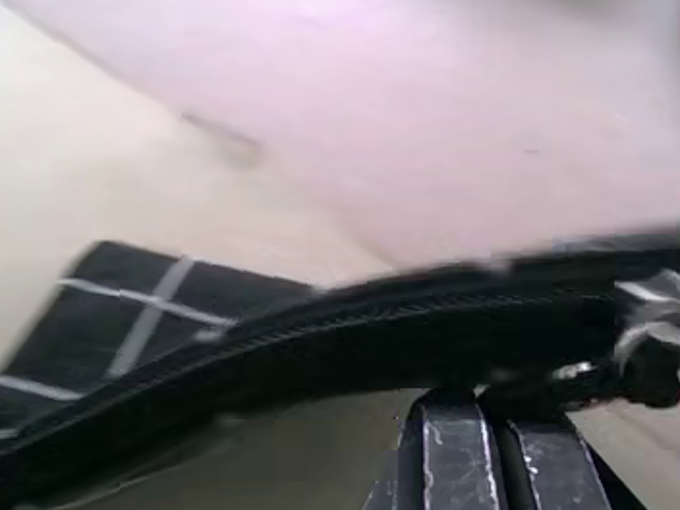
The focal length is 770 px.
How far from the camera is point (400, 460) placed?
0.072 m

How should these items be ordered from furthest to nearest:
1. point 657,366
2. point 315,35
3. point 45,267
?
point 315,35 → point 45,267 → point 657,366

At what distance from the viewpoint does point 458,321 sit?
0.084m

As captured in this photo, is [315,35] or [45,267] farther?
[315,35]

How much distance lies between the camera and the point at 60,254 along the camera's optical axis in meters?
0.233

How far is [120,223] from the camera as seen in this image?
0.796ft

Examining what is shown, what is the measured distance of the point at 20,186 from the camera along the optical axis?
25.5 centimetres

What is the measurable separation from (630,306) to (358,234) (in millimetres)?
163

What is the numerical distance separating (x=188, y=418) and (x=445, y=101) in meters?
0.208

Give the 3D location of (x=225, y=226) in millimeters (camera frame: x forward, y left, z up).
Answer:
(241, 35, 8)

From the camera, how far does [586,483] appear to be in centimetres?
6.6

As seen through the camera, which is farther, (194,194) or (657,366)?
(194,194)

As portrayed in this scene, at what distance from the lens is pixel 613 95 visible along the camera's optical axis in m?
0.295

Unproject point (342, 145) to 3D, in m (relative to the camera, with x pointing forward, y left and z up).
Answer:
(0.271, -0.002, 0.037)

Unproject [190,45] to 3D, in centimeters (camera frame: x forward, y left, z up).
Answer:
(31.6, 5.8, 8.2)

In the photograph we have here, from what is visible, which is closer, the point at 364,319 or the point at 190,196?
the point at 364,319

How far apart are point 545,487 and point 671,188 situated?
21.9cm

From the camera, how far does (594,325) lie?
79 millimetres

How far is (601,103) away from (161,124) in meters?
0.164

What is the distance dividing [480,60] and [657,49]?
0.261ft

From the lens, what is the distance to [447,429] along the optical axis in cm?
7.3

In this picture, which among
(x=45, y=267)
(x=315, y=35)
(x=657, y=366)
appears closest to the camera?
(x=657, y=366)

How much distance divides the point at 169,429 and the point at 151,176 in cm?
16.0
